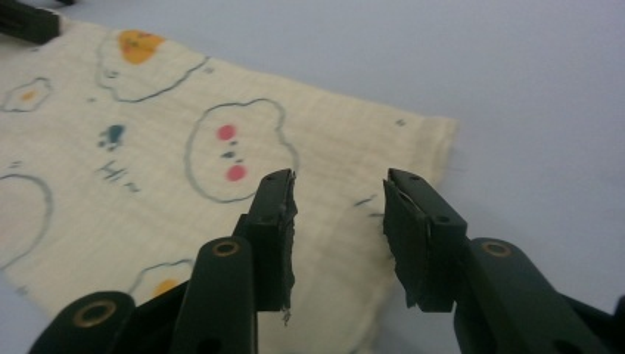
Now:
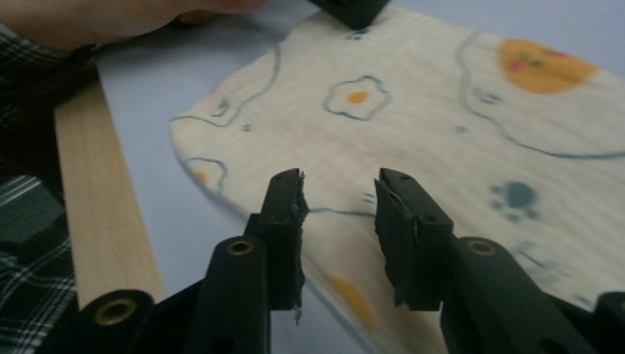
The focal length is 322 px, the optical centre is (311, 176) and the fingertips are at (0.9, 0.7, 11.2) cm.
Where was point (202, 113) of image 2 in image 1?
out of view
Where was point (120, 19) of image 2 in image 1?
out of view
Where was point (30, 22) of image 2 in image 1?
out of view
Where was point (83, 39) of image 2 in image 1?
out of view
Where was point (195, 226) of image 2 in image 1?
out of view
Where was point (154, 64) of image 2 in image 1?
out of view
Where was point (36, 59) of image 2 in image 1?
out of view
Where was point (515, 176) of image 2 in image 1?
[114, 122]
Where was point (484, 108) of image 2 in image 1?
[109, 82]
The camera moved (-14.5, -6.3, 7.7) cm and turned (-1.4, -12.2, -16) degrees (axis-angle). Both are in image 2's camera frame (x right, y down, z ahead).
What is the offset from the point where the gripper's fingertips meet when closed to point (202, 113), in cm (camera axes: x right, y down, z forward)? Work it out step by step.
Match in image 1: out of view, so can't triangulate
Depth by eye ≈ 18.7 cm
Right of the camera = (x - centre x) × depth / focal length = (202 - 311) × 18.7 / 322 = -6.3 cm
Down from the camera = (y - centre y) × depth / focal length = (113 - 176) × 18.7 / 322 = -3.7 cm
From the fingertips = (right, down, depth) - fingertips = (-6.3, -3.7, 18.7) - (0.9, 0.7, 11.2) = (-7.2, -4.4, 7.5) cm
Would the fingertips close on that exact spot? no
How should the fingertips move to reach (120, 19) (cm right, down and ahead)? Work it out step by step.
Match in image 1: out of view, so can't triangulate
Depth by eye ≈ 19.1 cm
Right of the camera ≈ -11.5 cm
Down from the camera ≈ -9.4 cm
From the fingertips = (right, down, depth) - fingertips = (-11.5, -9.4, 19.1) - (0.9, 0.7, 11.2) = (-12.4, -10.1, 7.9) cm
Would the fingertips close on that exact spot? no
